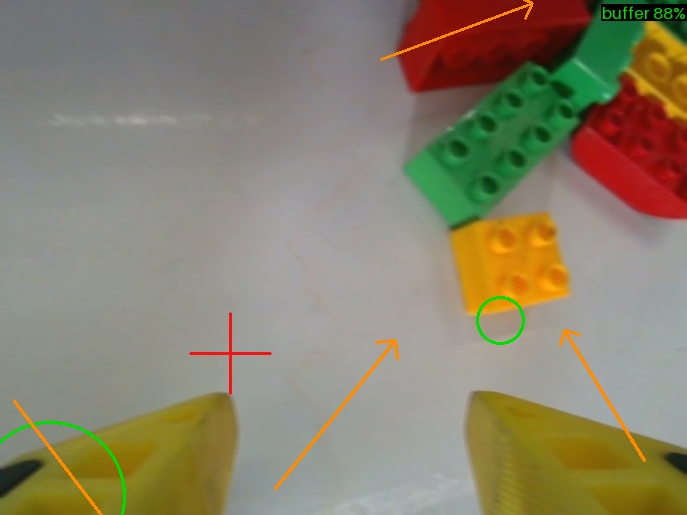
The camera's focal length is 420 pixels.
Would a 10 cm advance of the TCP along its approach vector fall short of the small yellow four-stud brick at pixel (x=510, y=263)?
No.
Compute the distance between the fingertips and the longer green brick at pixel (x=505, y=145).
11.0 cm.
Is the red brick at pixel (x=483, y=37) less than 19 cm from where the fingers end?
Yes.
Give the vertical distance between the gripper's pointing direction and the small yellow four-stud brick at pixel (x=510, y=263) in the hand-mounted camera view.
Up 0.8 cm.
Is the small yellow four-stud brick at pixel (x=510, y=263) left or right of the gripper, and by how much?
Right 5.4 cm.
